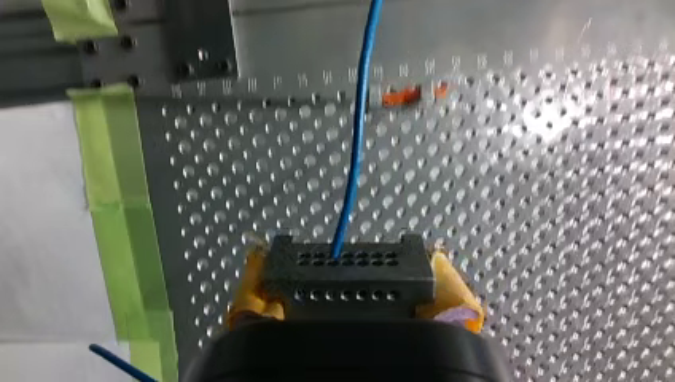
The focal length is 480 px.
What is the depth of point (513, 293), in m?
0.404
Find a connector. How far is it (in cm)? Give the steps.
Position in the image: (347, 266)
Opposite edges: (263, 276), (432, 276)
Size in pixels = 432 − 263 = 169 px
Real size ≈ 4.1 cm
Distance = focal length × real size / size in pixels = 480 × 4.1 / 169 = 11.6 cm
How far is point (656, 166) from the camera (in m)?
0.385
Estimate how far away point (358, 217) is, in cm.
39.4
